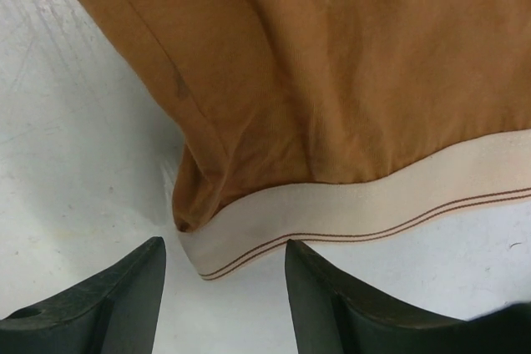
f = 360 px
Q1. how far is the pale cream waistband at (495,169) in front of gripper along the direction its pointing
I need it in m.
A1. 0.022

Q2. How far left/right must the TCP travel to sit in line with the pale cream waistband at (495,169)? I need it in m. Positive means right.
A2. 0.112

